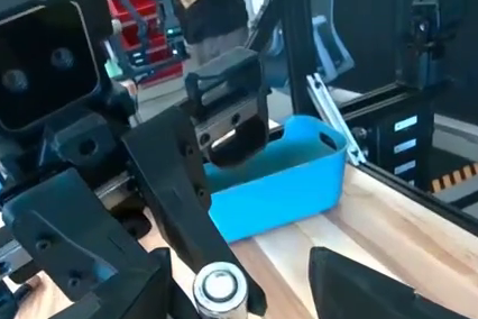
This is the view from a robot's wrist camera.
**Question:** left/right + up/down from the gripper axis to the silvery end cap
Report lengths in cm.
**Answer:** Approximately 0.7 cm left and 0.3 cm down.

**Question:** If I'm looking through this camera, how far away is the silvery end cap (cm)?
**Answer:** The silvery end cap sits about 10.5 cm away.

